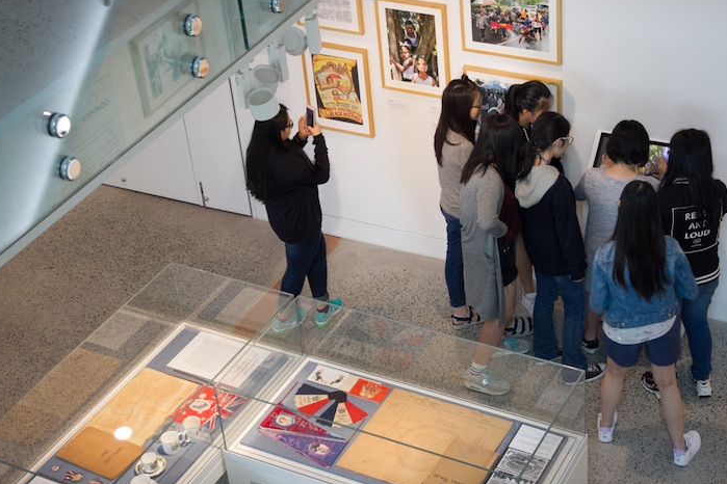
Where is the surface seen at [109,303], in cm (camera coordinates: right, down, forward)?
(-180, 44, 736)

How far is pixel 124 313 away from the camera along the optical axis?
5.32 m

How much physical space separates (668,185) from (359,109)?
8.00ft

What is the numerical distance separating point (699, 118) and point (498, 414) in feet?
8.15

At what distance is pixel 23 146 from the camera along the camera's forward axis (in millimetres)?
2316

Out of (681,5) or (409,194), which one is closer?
(681,5)

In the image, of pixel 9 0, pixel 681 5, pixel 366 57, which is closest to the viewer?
pixel 9 0

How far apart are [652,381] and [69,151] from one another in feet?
14.6

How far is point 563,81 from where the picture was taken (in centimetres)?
633

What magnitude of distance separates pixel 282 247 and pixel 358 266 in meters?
0.70

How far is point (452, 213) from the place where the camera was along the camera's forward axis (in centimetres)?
639

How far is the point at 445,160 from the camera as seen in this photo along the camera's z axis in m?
6.17

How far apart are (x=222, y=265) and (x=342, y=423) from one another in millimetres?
3322

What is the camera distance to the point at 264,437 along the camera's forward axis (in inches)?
185

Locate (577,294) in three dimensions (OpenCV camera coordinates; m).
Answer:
(1.24, 0.30, 5.99)

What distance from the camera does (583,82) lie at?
20.5ft

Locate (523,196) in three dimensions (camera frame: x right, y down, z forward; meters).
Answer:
(0.88, -0.25, 5.69)

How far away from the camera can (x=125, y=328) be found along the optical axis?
5.23 m

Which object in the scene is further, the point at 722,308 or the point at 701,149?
the point at 722,308

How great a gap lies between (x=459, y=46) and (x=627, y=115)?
115 cm

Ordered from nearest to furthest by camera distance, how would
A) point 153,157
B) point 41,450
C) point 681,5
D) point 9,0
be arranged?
point 9,0
point 41,450
point 681,5
point 153,157

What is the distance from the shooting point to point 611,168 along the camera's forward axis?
5.66m
